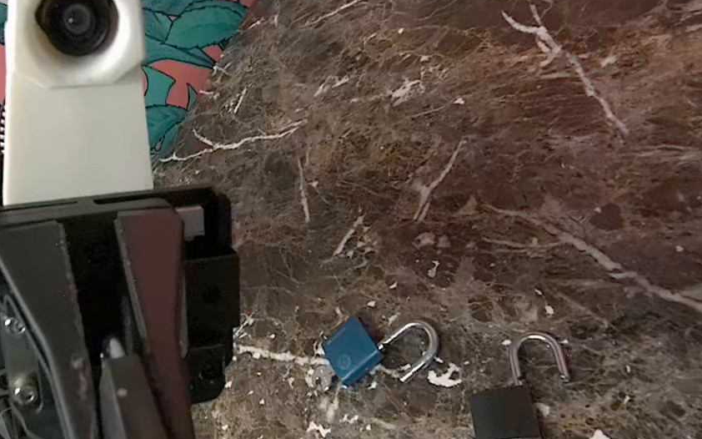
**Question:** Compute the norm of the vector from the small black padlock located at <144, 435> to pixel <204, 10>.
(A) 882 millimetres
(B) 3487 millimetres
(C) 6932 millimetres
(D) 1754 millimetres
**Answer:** A

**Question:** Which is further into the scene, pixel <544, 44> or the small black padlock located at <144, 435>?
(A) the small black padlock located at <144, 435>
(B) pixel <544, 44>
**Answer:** B

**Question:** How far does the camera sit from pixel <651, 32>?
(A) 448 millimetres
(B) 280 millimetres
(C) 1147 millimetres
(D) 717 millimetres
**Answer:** A

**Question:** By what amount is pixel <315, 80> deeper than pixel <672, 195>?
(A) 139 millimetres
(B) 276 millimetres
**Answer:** B

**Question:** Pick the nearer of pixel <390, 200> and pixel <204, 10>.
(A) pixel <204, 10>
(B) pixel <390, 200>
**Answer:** B

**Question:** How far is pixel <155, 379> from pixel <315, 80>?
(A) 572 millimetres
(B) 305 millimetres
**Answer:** A

